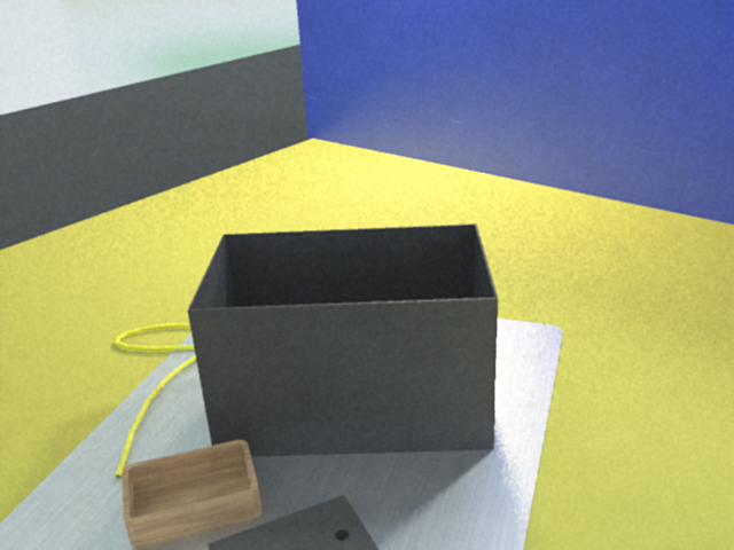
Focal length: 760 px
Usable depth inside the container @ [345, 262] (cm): 12.8
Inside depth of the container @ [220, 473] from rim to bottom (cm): 1.9
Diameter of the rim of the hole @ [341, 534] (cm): 1.0
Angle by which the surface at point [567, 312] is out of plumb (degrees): 90
